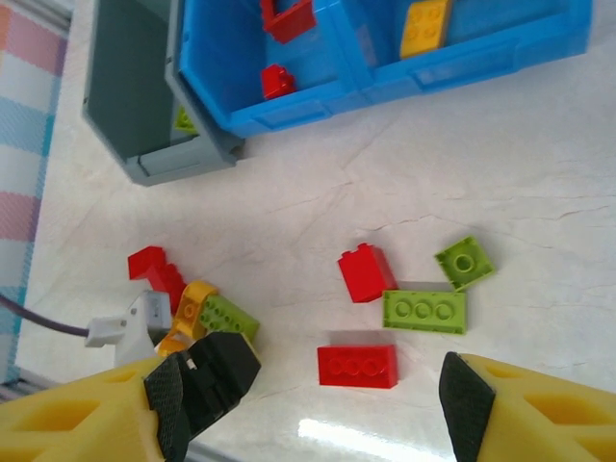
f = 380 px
depth from camera for the blue bin near column 345, row 64
roughly 11.5 inches
Is the gap between the fingertips and the red lego near column 369, row 366 smaller than 20 inches?
yes
Which way should the end effector shift to line up with the yellow brick near column 424, row 34, left or right?
right
Gripper aimed at the blue bin near column 345, row 64, within 1.6 inches?
no
